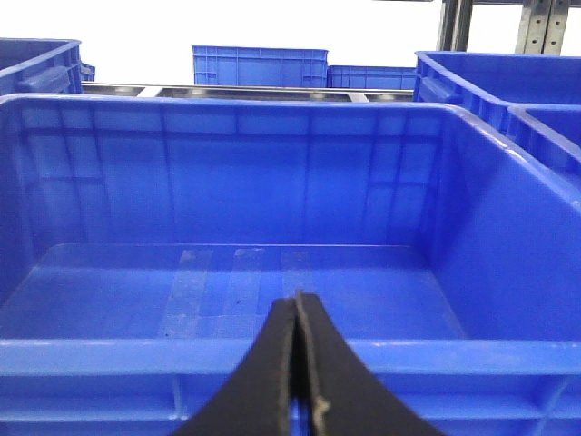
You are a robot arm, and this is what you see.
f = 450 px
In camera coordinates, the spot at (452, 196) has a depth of 0.422 metres.
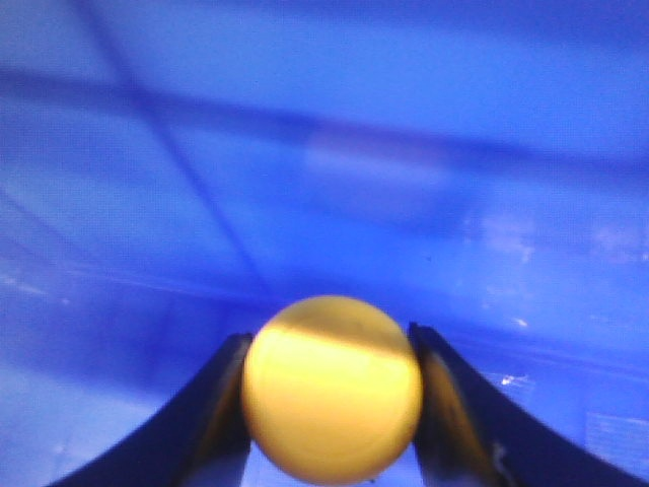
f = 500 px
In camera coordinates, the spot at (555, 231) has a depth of 0.092 metres.
